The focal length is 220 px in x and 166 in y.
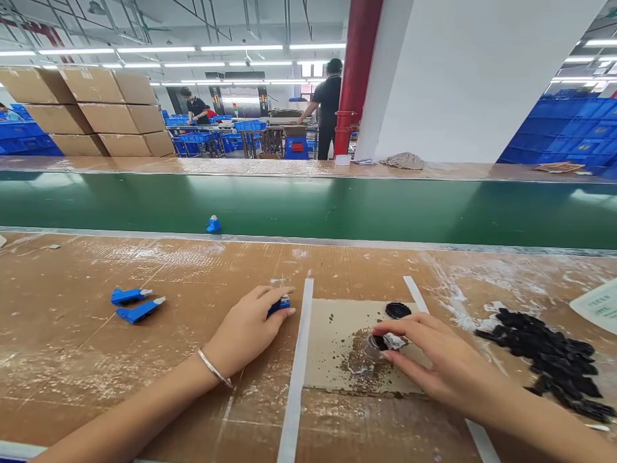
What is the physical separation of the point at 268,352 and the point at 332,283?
168mm

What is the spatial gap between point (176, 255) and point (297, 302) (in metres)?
0.297

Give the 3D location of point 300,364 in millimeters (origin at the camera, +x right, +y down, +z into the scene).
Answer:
(-10, 213, 251)

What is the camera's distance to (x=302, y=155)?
328.6 cm

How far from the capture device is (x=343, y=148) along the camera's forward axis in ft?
5.970

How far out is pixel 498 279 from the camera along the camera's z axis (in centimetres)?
40.1

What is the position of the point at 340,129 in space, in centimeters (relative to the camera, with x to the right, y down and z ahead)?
(24.8, -105.6, 175.4)

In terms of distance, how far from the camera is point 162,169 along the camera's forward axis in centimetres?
107.9

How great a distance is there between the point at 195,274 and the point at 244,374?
0.232 m

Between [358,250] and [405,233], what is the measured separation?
143.3 cm

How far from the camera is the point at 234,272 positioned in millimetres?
395

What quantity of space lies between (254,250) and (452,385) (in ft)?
1.272

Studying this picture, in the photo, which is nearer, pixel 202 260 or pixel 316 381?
pixel 316 381

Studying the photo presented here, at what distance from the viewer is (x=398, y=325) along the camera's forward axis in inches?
8.23

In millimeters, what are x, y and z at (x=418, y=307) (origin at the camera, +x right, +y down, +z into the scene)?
(171, 156, 334)

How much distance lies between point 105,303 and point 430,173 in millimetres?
1353

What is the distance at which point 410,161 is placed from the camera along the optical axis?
113.4 cm

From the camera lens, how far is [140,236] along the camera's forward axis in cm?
52.0

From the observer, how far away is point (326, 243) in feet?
1.639
